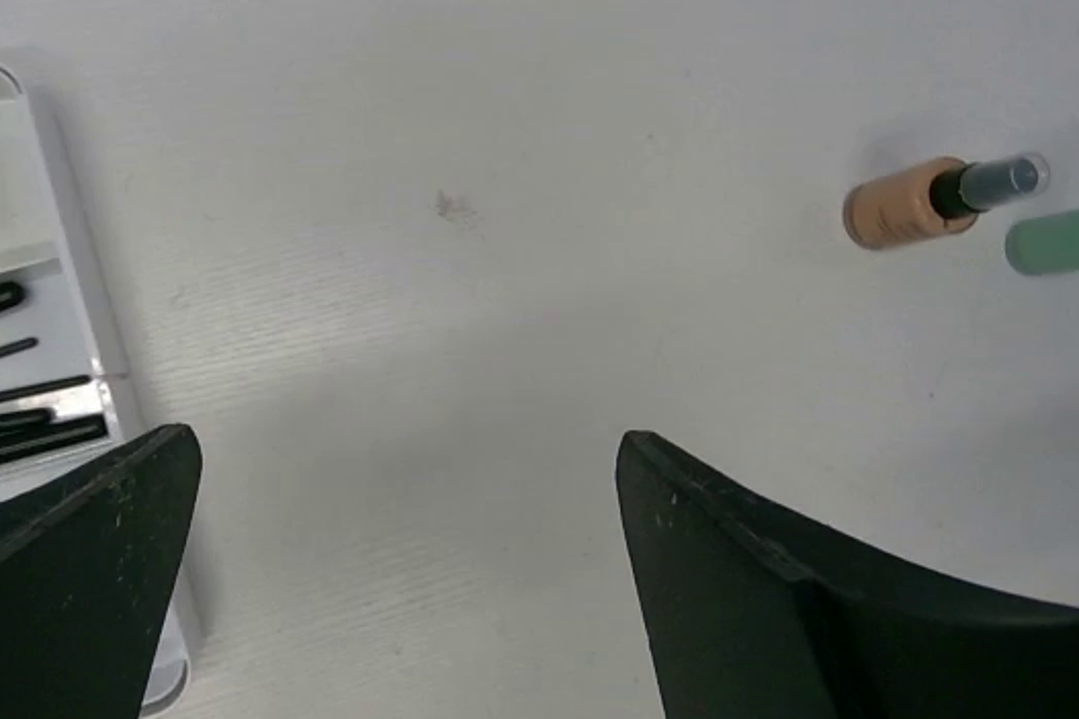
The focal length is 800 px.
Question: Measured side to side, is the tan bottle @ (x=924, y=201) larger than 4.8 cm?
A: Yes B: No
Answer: B: No

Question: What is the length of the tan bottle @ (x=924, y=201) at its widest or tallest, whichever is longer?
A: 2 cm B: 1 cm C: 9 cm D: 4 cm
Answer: C: 9 cm

